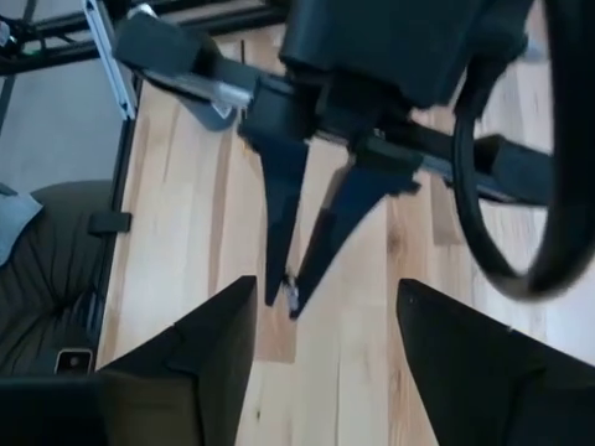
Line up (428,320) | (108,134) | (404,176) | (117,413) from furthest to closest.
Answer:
1. (108,134)
2. (404,176)
3. (428,320)
4. (117,413)

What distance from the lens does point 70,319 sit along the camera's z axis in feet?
1.478

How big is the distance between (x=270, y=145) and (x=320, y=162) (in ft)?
0.947

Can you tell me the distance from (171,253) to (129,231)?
69 millimetres

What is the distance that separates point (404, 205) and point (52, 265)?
69.6 cm

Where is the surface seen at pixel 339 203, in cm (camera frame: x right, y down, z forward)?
(1.7, -0.8, 16.3)

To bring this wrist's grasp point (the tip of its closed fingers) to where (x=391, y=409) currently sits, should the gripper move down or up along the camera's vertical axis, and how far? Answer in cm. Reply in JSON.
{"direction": "down", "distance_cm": 14.5}

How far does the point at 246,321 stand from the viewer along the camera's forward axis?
9.0 cm

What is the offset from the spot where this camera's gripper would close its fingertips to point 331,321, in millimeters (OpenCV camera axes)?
(24, 76, 280)

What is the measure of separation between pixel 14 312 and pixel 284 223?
791 millimetres

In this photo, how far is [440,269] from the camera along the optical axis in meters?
0.376

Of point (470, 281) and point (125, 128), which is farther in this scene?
point (125, 128)

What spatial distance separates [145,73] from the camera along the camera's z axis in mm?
151

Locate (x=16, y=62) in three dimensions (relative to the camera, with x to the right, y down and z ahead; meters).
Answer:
(-0.427, -0.244, 0.601)

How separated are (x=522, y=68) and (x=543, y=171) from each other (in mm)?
319

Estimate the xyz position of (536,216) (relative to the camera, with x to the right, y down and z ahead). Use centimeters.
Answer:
(21.6, -0.6, 36.7)

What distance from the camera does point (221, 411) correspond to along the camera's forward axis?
0.238 ft

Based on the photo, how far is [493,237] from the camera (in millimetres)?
372

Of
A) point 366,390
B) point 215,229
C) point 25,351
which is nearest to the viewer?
point 366,390

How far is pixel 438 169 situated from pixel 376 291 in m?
0.233

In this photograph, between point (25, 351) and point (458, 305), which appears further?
point (25, 351)

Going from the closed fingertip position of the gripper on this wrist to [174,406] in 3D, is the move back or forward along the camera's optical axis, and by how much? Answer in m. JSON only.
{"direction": "back", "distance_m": 0.059}

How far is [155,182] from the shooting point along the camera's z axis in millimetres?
491

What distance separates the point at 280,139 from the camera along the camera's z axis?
15.4 centimetres

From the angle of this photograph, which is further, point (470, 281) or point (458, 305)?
point (470, 281)

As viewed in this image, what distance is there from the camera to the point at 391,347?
36.8 cm

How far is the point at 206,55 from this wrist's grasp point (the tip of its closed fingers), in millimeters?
106
